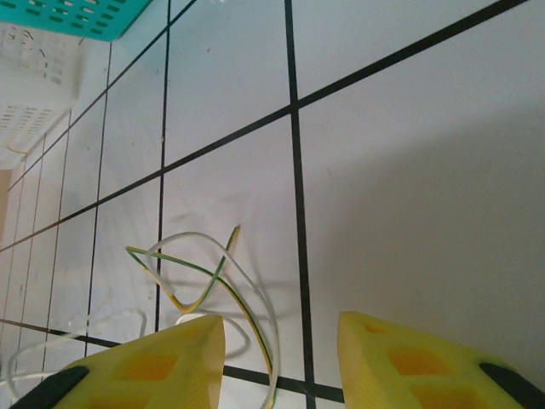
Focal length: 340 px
### Of left or right, which half of the picture lacks the part of the teal basket located at [103, 20]?
1: right
2: left
1

### Turning the picture 90 degrees clockwise into portrait, which half would hold the teal basket located at [103, 20], the top or bottom?
1: top
2: bottom
1

